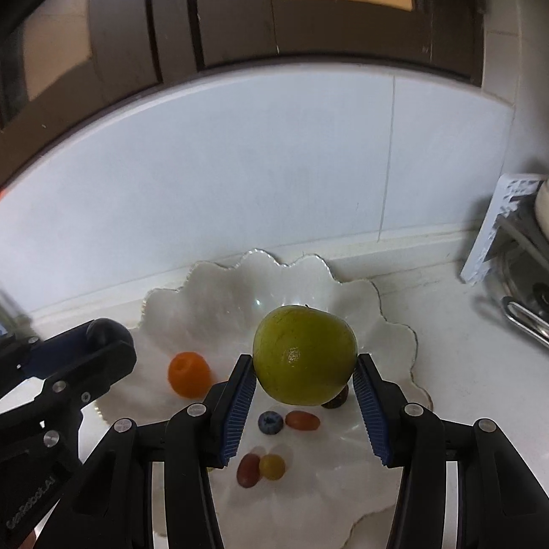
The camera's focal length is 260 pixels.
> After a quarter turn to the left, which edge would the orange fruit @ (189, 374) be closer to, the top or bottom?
bottom
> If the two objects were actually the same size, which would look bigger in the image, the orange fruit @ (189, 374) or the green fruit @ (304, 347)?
the green fruit
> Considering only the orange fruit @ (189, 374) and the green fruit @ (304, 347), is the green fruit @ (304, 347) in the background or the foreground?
the foreground
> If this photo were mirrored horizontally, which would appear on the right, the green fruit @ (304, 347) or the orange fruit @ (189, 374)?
the orange fruit
